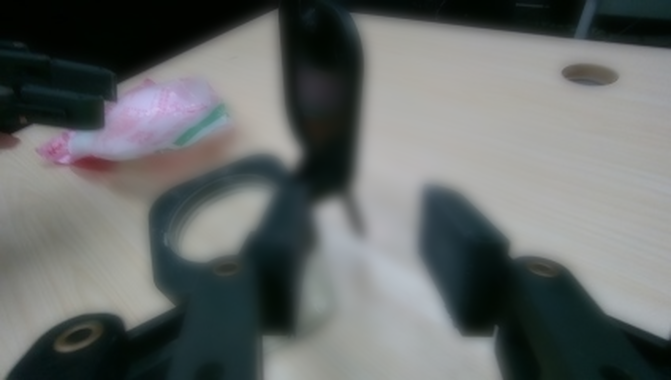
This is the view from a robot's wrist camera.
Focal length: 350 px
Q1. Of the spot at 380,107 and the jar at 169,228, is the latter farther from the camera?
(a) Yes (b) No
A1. (b) No

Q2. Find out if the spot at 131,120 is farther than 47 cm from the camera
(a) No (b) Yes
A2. (a) No

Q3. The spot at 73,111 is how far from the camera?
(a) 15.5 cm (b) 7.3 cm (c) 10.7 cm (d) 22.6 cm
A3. (d) 22.6 cm

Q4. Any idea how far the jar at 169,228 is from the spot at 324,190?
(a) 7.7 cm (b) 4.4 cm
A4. (a) 7.7 cm

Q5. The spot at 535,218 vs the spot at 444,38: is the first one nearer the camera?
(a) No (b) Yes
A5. (b) Yes

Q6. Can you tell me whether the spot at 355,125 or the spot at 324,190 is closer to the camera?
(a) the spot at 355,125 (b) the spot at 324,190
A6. (a) the spot at 355,125

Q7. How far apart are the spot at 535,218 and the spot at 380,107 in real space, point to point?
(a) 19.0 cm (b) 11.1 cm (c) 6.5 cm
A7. (a) 19.0 cm

